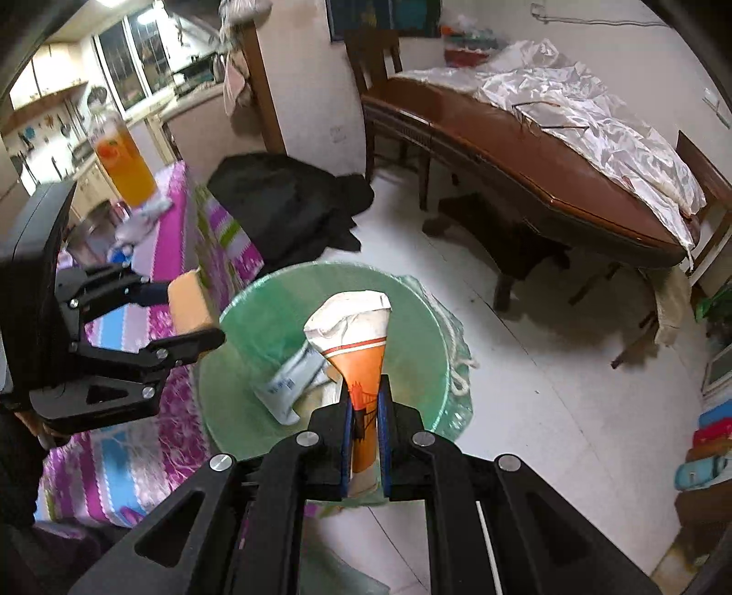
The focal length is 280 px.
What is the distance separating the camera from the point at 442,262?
123.3cm

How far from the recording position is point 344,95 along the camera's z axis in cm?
120.3

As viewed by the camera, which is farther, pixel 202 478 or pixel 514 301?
pixel 514 301

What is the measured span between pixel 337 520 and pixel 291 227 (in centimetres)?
121.0

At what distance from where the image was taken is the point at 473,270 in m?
1.194

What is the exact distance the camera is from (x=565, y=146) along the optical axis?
431mm

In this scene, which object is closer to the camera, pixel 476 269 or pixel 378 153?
pixel 476 269

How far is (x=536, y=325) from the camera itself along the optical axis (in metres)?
1.022

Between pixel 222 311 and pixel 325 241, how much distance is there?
2.958 feet

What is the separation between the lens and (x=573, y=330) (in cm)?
98.7

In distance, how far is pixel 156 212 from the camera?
1.312ft

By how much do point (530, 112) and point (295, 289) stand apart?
0.672 metres

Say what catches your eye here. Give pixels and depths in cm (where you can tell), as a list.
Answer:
- bin (275,292): 31.7 cm
- chair (374,67)
- dark wooden table (526,169): 37.0 cm

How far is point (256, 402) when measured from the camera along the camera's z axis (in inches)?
12.49

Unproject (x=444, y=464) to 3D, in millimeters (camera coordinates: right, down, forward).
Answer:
(21, 41, 66)

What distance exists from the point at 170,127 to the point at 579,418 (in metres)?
2.424

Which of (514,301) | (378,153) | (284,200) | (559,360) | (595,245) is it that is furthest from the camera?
(378,153)

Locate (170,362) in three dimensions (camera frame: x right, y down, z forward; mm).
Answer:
(-116, 30, 137)
